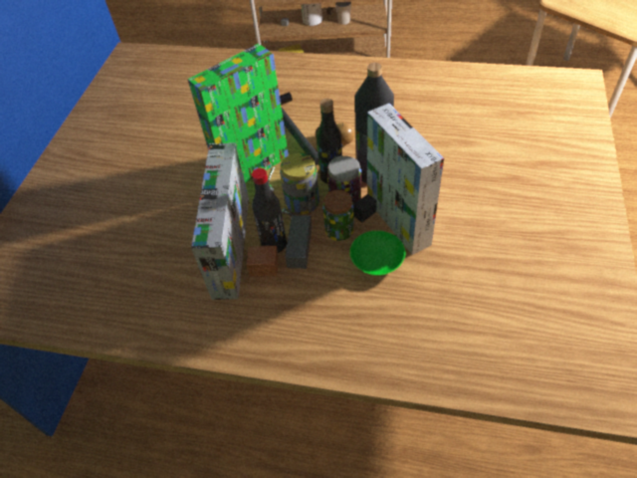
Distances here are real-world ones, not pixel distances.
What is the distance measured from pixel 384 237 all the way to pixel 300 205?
21.2 cm

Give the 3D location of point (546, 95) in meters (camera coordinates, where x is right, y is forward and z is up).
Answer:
(0.630, 1.591, 0.397)

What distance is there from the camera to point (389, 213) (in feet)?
4.276

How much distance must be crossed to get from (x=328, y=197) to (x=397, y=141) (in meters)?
0.217

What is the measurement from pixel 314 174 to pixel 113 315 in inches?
21.01

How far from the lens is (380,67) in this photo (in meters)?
1.207

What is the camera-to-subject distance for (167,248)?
4.411 ft

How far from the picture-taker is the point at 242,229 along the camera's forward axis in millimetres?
1321

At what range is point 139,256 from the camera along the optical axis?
4.381 feet

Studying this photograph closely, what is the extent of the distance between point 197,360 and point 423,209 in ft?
1.806

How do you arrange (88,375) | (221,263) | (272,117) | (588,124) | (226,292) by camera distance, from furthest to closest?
(88,375) > (588,124) > (272,117) > (226,292) > (221,263)

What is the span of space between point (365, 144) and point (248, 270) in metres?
0.395

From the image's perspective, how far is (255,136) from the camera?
1380mm

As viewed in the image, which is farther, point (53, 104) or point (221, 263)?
point (53, 104)

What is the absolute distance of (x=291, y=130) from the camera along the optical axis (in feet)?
5.050

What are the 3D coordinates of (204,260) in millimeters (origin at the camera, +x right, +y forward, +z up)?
(-224, 1133, -42)

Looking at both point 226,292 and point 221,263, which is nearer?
point 221,263

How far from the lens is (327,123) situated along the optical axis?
1301mm

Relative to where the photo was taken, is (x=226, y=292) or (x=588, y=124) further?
(x=588, y=124)

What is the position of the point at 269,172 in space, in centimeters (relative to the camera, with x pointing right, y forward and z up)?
(-12.6, 147.6, 16.9)

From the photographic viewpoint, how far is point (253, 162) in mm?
1431

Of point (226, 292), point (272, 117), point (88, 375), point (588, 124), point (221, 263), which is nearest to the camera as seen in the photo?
point (221, 263)

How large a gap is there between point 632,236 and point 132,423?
1836 millimetres
